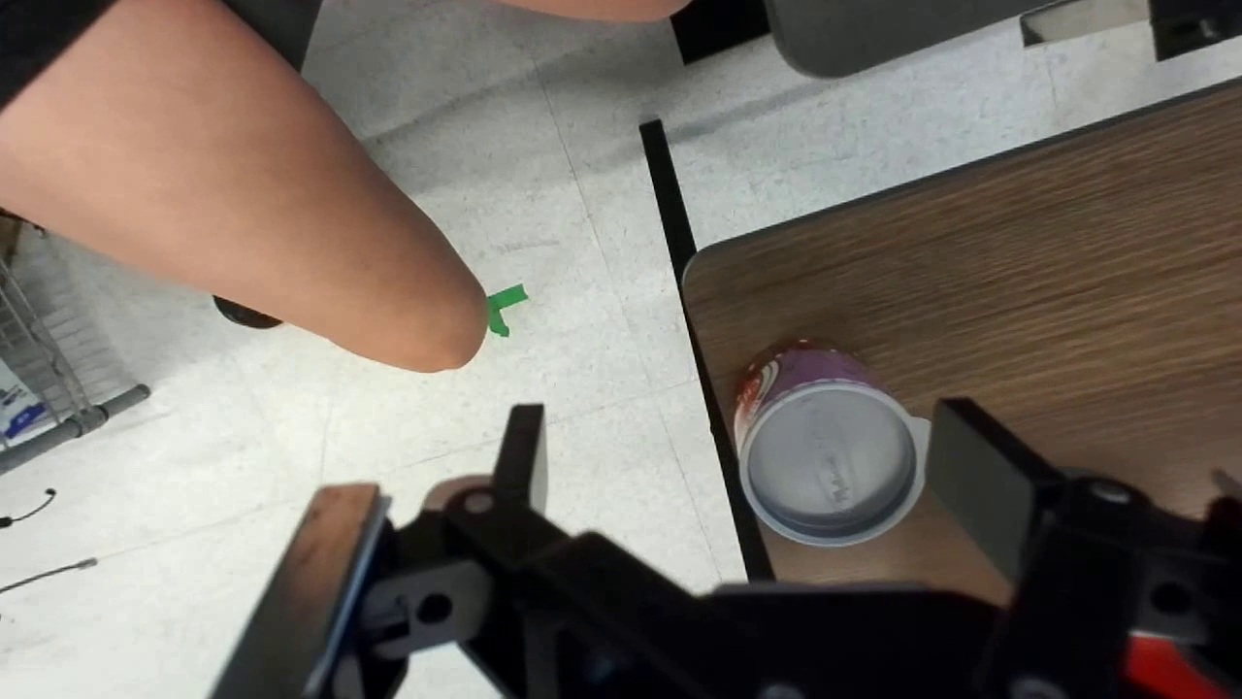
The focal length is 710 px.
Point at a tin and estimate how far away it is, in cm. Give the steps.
Pixel: (833, 467)
Edge pixels: (739, 482), (905, 410)
Size in pixels = sqrt((905 - 739)^2 + (482 - 410)^2) = 181 px
Actual size: about 5.9 cm
Depth = focal length * actual size / size in pixels = 710 * 5.9 / 181 = 23.1 cm
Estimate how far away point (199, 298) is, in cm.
108.7
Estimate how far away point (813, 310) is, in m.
0.305
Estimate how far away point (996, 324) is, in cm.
30.1
